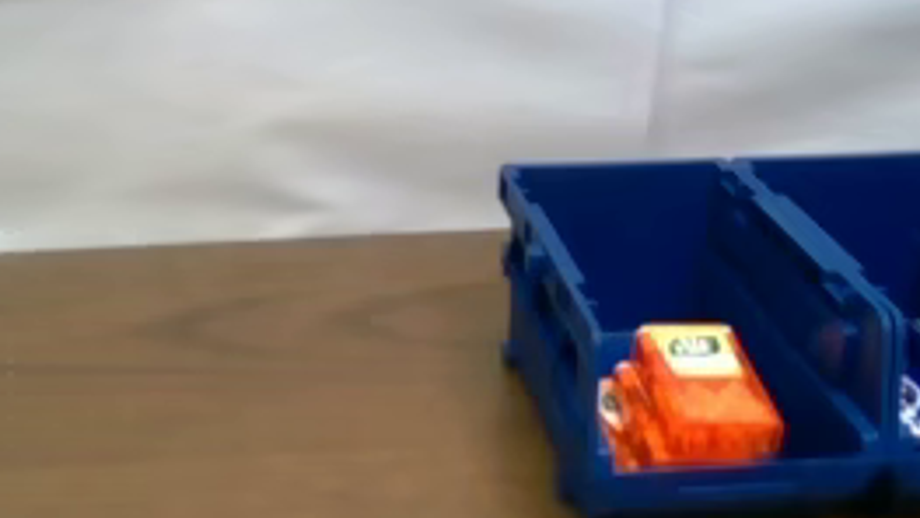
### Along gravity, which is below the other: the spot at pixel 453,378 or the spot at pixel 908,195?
Of the spot at pixel 453,378 and the spot at pixel 908,195, the spot at pixel 453,378 is lower.

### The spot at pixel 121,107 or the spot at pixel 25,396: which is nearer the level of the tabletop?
Of the spot at pixel 121,107 and the spot at pixel 25,396, the spot at pixel 25,396 is lower.

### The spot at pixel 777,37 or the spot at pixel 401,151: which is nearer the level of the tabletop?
The one that's lower is the spot at pixel 401,151.

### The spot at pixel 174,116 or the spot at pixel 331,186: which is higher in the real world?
Of the spot at pixel 174,116 and the spot at pixel 331,186, the spot at pixel 174,116 is higher.

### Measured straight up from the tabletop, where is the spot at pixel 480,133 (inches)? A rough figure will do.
Measured up from the tabletop, the spot at pixel 480,133 is at 2 inches.

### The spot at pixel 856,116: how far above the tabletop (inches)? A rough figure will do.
The spot at pixel 856,116 is 2 inches above the tabletop.

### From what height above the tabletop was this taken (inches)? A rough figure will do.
The camera is 10 inches above the tabletop.

